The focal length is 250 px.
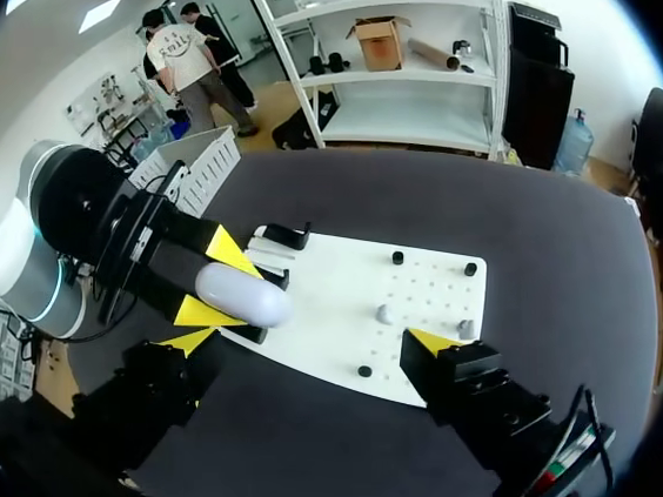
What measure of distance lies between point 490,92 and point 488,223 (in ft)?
4.783

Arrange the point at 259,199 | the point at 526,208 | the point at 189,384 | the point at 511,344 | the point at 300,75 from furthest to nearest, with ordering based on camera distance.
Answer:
the point at 300,75 → the point at 259,199 → the point at 526,208 → the point at 511,344 → the point at 189,384

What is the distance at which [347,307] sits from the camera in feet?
0.823

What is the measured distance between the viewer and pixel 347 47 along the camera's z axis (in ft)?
4.099

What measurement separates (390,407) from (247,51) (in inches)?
181.90

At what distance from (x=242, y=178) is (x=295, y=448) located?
0.441 meters

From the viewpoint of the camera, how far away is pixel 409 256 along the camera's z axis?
26.3 cm

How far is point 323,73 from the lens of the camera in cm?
116.1

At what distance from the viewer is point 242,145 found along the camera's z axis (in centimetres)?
212.2

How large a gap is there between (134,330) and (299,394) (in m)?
0.315

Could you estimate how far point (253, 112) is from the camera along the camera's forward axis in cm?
255.2

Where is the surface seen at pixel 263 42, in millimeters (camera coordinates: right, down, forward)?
(-1120, -3581, 3096)

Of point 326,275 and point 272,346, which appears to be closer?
point 272,346

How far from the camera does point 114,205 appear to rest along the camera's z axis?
0.414ft

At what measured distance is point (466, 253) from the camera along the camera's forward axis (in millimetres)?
251

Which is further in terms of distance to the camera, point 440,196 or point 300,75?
point 300,75

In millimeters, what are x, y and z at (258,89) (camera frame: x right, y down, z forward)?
(-1089, -2420, 3107)

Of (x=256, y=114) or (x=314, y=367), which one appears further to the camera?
(x=256, y=114)

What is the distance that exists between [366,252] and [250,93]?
9.990 ft

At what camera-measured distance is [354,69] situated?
1090 mm

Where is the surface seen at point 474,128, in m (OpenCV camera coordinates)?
(0.889, -0.731, 1.219)

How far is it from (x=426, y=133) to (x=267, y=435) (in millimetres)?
1540

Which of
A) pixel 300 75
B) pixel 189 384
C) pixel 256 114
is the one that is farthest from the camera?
pixel 256 114
